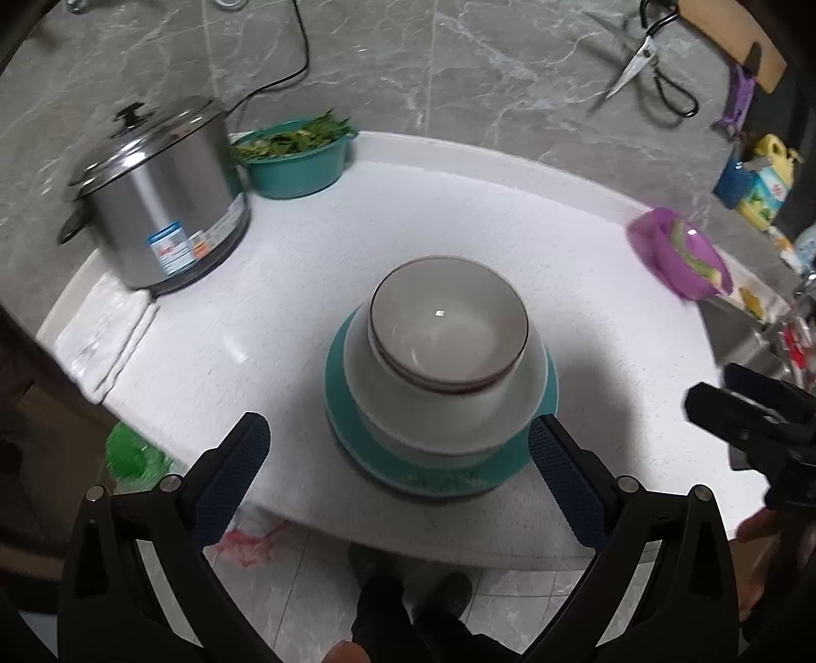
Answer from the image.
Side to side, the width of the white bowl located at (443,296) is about 10.4 centimeters.
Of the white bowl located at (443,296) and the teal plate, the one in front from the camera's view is the teal plate.
